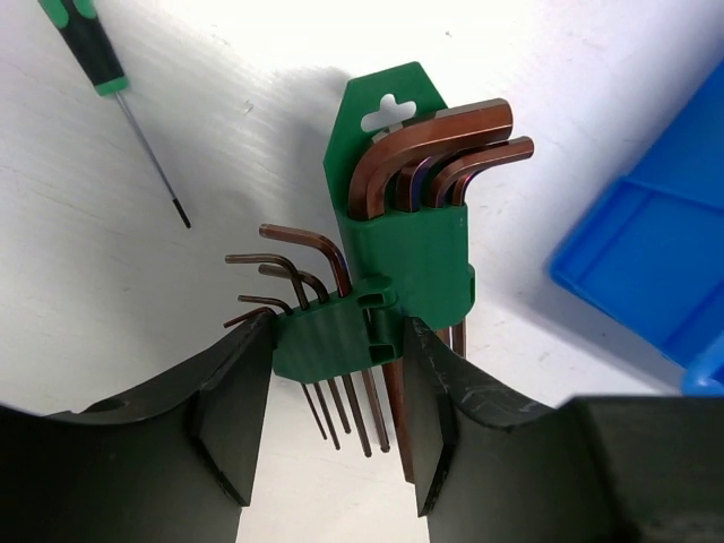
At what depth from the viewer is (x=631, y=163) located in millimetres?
199

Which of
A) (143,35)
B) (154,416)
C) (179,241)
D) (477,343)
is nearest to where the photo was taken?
(154,416)

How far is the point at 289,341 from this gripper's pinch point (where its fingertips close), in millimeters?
17

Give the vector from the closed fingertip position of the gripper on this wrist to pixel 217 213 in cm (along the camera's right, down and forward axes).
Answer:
(-4.6, -4.0, 1.7)

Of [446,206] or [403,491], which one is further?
[403,491]

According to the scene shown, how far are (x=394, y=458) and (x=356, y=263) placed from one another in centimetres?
16.1

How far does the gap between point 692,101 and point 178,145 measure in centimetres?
21.1

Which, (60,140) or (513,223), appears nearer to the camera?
(60,140)

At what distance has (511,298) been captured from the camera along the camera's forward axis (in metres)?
0.220

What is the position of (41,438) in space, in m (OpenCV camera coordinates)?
(-0.031, 0.016, 0.044)

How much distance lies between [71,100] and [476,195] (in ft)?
0.496

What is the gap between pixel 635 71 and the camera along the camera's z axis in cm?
17.8

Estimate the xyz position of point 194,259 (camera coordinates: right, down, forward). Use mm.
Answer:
(-62, -6, 173)

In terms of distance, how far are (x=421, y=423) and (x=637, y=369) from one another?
232 millimetres

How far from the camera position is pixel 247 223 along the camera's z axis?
171 millimetres

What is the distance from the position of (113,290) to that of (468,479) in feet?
0.509

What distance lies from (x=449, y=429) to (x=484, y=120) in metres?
0.089

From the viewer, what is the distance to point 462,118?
0.124 metres

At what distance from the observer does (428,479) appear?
9.3cm

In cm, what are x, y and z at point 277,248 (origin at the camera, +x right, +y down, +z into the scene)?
(-3.0, -1.1, 17.9)

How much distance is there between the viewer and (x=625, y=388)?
10.97 inches

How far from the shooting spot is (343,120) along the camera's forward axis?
0.425ft

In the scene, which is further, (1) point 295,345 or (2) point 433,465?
(1) point 295,345

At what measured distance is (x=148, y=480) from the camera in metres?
0.061

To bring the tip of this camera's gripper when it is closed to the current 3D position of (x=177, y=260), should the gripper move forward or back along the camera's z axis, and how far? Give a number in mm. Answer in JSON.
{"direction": "forward", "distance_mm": 22}

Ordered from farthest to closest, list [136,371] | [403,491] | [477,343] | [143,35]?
1. [403,491]
2. [477,343]
3. [136,371]
4. [143,35]

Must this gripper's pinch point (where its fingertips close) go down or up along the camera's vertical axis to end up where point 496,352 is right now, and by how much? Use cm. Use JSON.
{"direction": "down", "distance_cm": 2.4}
